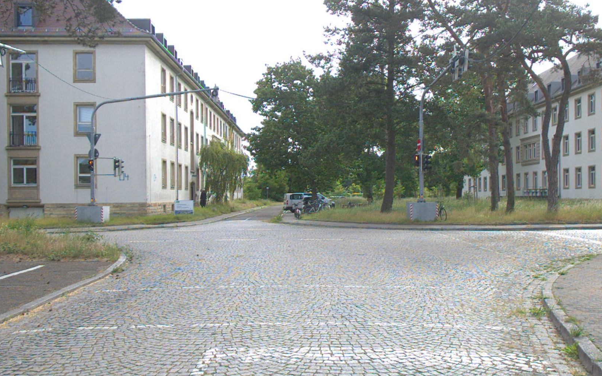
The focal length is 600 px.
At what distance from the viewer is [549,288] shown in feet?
30.8

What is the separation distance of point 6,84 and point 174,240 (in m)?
27.8

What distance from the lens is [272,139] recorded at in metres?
50.7

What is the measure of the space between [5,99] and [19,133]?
9.31 ft

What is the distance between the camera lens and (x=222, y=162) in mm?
61110

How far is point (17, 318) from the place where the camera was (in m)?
8.19

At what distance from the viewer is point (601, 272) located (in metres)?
11.2

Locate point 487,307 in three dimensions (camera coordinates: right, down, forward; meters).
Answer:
(2.62, 1.60, 8.26)

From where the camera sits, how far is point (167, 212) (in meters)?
48.1

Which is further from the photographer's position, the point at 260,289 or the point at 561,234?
the point at 561,234

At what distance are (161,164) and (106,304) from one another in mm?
38713

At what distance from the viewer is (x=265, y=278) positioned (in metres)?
10.8

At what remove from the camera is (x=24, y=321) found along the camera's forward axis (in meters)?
7.91

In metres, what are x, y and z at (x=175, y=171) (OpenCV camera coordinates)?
(-10.67, -1.31, 51.23)

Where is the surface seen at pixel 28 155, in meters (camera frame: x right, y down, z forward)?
(-18.81, -2.14, 42.16)

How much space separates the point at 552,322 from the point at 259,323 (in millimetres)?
3655

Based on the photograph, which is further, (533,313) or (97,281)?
(97,281)

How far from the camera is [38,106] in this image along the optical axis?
42.2m

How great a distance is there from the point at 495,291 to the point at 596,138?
182ft

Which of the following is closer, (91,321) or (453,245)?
(91,321)

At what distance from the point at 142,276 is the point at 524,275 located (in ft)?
24.6

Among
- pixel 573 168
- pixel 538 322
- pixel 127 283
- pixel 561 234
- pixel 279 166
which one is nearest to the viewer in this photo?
pixel 538 322

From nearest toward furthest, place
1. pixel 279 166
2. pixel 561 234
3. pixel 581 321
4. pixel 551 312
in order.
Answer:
pixel 581 321 < pixel 551 312 < pixel 561 234 < pixel 279 166
